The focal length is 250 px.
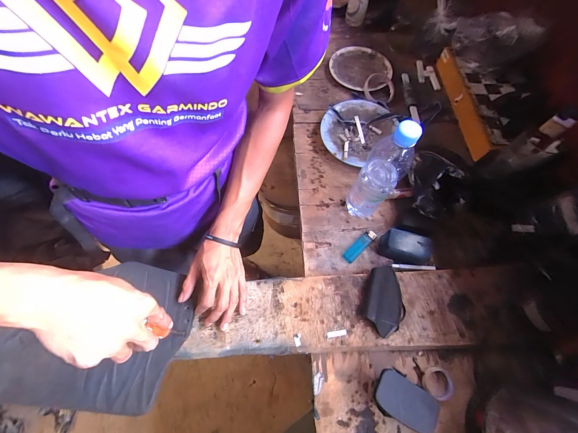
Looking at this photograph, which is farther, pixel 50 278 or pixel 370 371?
pixel 370 371

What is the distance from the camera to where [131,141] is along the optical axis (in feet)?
0.830

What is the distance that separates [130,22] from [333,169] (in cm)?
46.9

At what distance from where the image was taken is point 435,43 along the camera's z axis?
2.358 ft

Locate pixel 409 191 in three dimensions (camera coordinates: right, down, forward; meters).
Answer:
(0.254, -0.053, 0.534)

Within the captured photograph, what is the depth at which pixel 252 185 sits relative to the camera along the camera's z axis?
17.79 inches

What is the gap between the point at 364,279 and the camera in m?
0.471

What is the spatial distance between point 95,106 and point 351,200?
414mm

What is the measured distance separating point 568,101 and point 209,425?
1.511 meters

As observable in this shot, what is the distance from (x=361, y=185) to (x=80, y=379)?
0.549 metres

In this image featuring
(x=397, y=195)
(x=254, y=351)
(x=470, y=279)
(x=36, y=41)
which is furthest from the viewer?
(x=397, y=195)

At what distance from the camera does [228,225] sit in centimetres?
45.4

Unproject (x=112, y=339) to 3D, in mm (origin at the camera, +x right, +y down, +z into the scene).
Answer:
(-178, 124, 255)

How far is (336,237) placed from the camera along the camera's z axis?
20.53 inches

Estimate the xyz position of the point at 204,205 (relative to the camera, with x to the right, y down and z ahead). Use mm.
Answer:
(-151, -19, 451)

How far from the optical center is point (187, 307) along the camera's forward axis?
441mm

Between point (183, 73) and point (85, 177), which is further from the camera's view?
point (85, 177)

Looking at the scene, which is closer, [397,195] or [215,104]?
[215,104]

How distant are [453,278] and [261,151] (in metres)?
0.423

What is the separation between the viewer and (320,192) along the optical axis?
0.565 metres

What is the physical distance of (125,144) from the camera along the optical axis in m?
0.249

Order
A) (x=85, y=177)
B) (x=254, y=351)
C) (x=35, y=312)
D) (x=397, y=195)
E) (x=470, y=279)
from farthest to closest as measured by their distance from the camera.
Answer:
(x=397, y=195) > (x=470, y=279) > (x=254, y=351) > (x=85, y=177) > (x=35, y=312)

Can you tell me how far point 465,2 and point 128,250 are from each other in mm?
1207
